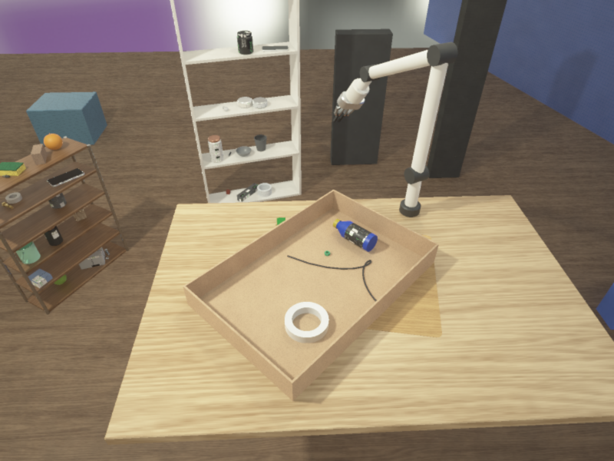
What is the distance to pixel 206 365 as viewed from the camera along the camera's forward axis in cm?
101.4

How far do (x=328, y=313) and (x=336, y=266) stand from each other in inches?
6.86

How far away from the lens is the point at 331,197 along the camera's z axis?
56.71 inches

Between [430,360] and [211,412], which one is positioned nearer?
[211,412]

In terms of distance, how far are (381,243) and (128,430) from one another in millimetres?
842

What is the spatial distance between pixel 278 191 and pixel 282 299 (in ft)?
5.869

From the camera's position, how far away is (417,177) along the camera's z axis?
134.4 centimetres

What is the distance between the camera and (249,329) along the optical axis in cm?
108.8

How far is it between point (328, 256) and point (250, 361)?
41.6cm

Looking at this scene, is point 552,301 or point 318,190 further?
point 318,190

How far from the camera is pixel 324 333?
1.066m

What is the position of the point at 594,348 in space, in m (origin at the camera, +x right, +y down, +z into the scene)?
(0.708, 0.290, 1.050)

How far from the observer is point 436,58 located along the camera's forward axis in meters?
1.104

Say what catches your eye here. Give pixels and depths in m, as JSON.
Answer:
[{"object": "bottle", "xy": [356, 234], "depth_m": 1.296}]

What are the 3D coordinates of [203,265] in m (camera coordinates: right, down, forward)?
(-0.310, 0.104, 1.270)

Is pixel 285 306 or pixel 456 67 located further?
pixel 456 67

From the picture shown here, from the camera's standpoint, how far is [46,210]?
2.074 metres

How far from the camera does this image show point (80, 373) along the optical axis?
73.47 inches
